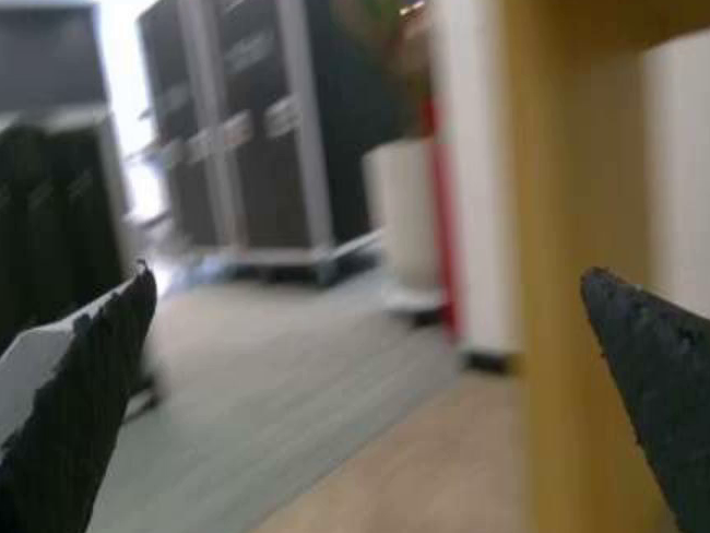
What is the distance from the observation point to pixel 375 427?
138.1 cm

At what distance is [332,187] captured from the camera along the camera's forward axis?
2.525 m

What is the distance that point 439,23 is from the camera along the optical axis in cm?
130.6

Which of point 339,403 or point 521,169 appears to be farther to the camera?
point 339,403

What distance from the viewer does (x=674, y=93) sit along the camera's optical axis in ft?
3.277

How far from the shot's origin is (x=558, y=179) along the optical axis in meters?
0.631

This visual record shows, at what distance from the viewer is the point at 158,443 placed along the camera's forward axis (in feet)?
4.962

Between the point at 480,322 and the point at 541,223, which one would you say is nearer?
the point at 541,223

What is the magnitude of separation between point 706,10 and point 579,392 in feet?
1.336

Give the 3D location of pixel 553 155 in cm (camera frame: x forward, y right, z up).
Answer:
(62.1, 22.5, 9.5)

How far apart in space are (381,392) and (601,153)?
964 millimetres

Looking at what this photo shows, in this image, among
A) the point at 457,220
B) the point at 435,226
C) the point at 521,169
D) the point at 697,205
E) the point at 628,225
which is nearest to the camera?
the point at 521,169

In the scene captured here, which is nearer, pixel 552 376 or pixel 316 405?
pixel 552 376

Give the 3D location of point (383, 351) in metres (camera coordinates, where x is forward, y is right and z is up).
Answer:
(1.834, 0.095, -0.222)

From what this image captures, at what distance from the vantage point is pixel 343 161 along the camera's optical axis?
257.6 cm

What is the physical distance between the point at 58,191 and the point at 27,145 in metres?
0.132

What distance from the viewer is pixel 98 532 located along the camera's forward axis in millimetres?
1191

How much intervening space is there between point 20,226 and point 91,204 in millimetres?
227

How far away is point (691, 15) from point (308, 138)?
1904 mm

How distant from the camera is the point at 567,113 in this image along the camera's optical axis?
64.5 cm

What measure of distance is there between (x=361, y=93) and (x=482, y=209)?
1.465 meters

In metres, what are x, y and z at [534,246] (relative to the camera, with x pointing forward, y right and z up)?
(0.593, 0.196, 0.016)

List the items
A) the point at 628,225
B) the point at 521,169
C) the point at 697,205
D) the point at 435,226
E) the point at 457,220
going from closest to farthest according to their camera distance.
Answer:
1. the point at 521,169
2. the point at 628,225
3. the point at 697,205
4. the point at 457,220
5. the point at 435,226
